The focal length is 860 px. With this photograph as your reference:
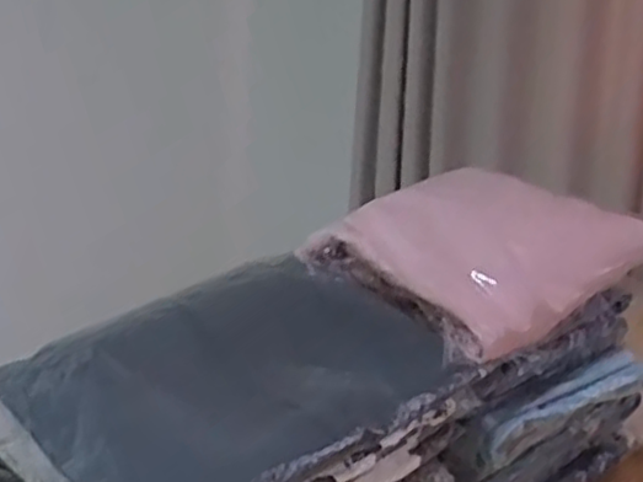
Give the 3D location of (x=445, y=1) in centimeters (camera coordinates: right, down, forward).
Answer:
(25.5, -49.1, 176.1)

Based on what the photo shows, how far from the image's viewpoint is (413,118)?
1864 mm

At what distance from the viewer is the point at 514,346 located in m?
0.67

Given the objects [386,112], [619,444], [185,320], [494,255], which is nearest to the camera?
[185,320]

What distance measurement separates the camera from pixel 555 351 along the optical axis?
0.72 metres

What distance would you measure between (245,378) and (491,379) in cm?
19.2

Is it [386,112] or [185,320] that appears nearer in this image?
[185,320]

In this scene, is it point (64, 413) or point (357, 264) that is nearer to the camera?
point (64, 413)

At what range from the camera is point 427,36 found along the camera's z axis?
1.79 m

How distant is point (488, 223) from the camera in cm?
74.1

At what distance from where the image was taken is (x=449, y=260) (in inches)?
27.07

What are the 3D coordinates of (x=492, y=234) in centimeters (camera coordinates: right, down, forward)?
(14.6, -0.6, 73.1)

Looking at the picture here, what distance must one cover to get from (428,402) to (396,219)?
0.624 feet

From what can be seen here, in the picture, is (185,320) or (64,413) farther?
(185,320)

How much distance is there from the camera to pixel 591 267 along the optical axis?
73.3 cm

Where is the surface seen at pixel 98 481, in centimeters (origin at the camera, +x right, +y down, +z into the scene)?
(-13.1, 14.1, 51.2)

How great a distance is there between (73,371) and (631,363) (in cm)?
47.9

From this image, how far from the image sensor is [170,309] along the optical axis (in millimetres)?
639

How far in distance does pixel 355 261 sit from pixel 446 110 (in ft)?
3.80

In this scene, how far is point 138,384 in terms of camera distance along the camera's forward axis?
593mm

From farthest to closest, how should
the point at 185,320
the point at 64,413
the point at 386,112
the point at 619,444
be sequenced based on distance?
the point at 386,112, the point at 619,444, the point at 185,320, the point at 64,413

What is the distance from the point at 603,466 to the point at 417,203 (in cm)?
29.4

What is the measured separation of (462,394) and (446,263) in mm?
106
